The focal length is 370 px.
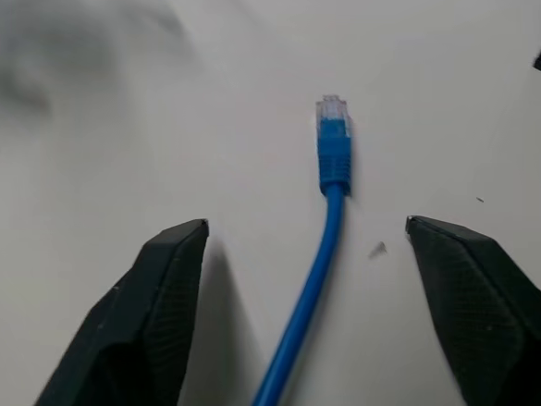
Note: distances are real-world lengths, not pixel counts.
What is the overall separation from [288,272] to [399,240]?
0.117 feet

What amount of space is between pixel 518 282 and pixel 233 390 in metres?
0.068

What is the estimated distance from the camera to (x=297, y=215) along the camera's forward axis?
12.1 cm

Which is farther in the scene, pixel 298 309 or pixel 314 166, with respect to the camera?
pixel 314 166

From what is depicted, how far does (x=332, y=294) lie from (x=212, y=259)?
0.038m

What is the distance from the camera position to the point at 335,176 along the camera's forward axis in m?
0.118

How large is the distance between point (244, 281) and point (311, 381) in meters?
0.033

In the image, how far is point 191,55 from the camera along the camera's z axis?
18.3cm

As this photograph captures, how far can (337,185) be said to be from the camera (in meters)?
0.119

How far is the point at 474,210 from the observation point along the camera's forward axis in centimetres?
11.6

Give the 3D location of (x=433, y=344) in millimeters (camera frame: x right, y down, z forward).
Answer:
(40, 35, 90)

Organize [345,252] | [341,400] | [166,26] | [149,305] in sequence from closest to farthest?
1. [149,305]
2. [341,400]
3. [345,252]
4. [166,26]

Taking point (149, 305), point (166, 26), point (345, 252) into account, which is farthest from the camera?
point (166, 26)

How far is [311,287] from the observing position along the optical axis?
3.86 inches

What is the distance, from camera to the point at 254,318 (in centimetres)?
10.1

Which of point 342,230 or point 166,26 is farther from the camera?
point 166,26

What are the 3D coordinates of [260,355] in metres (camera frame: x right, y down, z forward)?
(-0.003, 0.040, 0.095)

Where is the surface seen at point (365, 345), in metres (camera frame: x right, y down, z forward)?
(0.024, 0.036, 0.093)

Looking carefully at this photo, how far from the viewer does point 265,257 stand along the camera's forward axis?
0.112 metres

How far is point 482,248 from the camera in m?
0.073

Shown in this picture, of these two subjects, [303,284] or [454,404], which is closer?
[454,404]

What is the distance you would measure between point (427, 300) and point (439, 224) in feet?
0.062
